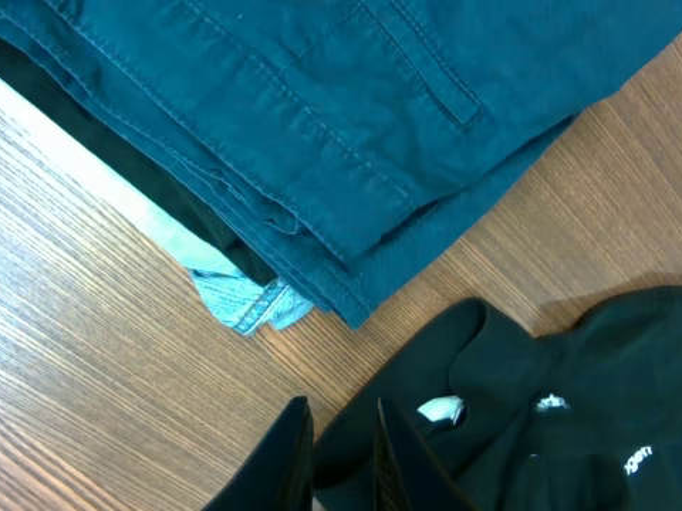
Input: Which way is the dark cloth near (669,369) from the fingertips, left or right, and how far?
[a] right 25.3 cm
[b] left 25.3 cm
Output: a
Input: Robot, how far forward along the tool axis is the dark cloth near (669,369) from your fingertips?
[a] 10.3 cm
[b] 21.1 cm
[c] 5.1 cm
[d] 2.5 cm
Output: b
